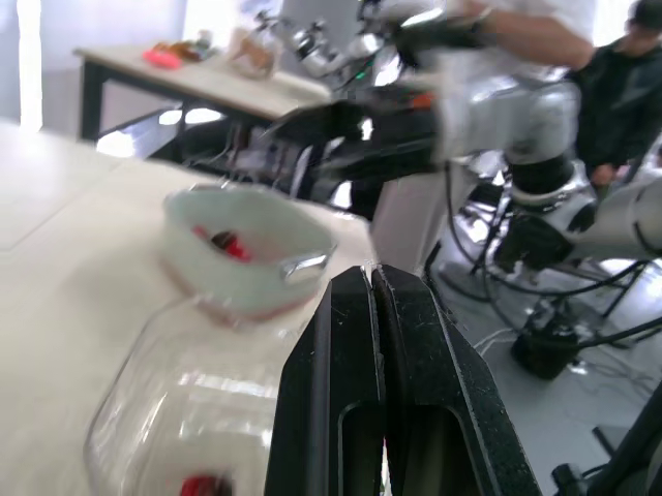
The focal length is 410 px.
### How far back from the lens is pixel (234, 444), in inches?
11.0 in

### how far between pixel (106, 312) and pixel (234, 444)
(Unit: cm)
16.3 cm

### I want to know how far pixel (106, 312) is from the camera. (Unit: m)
0.345 m

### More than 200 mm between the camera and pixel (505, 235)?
yes

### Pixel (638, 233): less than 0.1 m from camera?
no

